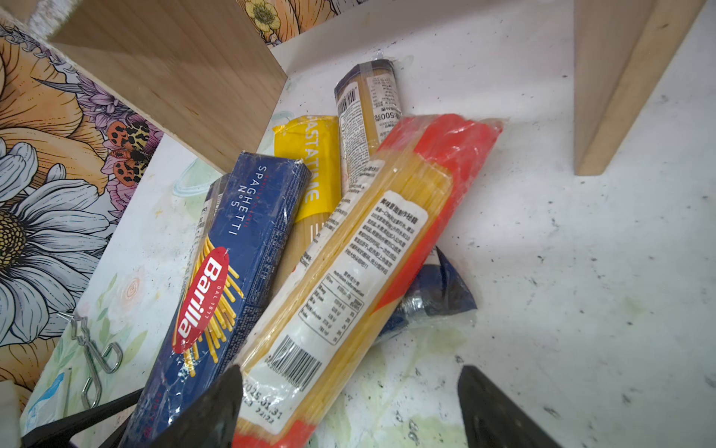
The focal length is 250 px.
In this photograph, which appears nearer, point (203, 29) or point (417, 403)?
point (417, 403)

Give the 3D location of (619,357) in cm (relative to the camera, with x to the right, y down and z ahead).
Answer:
(14.8, 6.1, 13.7)

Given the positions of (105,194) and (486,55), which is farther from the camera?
(105,194)

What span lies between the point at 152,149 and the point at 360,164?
67.4 cm

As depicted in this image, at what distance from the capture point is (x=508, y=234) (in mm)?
185

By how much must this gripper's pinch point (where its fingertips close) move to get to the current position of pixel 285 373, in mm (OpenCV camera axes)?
(-38, 25, 55)

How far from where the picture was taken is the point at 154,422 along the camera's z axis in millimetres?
187

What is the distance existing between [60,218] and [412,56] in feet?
2.319

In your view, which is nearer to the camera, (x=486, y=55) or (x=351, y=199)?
(x=351, y=199)

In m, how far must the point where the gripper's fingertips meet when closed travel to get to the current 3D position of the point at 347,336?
0.057

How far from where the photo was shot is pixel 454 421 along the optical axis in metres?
0.160

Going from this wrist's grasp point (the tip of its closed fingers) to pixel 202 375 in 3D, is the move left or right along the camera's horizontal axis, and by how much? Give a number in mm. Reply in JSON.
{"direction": "left", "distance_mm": 112}

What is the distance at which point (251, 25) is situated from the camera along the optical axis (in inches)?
14.12

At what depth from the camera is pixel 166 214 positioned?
44.4 cm

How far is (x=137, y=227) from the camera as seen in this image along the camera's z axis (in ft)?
1.563

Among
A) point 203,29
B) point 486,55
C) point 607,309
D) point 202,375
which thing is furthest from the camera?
point 203,29

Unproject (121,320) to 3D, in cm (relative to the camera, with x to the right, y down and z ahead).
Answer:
(-35.3, 11.8, 38.4)

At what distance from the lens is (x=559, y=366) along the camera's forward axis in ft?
0.482

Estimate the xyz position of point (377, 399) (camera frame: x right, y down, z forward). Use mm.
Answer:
(19, 112, 184)

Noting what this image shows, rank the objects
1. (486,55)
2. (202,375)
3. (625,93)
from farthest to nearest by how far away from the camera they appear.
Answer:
1. (486,55)
2. (202,375)
3. (625,93)

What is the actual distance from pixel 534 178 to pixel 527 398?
0.467ft

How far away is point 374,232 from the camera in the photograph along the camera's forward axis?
0.509 feet

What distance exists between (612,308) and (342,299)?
6.22 inches

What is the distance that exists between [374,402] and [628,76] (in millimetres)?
224

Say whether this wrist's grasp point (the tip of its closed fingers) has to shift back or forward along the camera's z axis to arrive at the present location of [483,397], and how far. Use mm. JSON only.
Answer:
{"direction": "back", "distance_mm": 18}

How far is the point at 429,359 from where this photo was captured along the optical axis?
0.179 meters

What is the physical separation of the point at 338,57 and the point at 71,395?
615 millimetres
